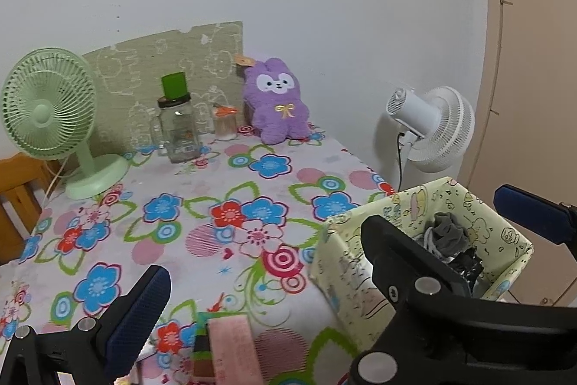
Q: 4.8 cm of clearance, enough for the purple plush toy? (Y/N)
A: N
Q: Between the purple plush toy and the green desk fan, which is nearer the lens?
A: Pretty sure it's the green desk fan.
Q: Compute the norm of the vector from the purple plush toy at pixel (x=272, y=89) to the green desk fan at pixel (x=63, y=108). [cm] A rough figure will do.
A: Roughly 45 cm in a straight line.
